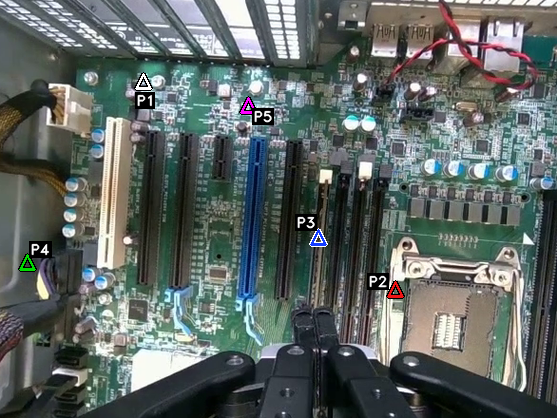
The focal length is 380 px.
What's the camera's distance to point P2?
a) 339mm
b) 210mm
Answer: b)
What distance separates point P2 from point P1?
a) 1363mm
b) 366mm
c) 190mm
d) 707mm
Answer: c)
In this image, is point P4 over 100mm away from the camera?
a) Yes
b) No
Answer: a)
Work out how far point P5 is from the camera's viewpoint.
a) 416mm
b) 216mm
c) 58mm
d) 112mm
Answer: b)
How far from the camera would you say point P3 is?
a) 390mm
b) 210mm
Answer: b)
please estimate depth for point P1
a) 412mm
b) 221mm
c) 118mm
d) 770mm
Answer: b)
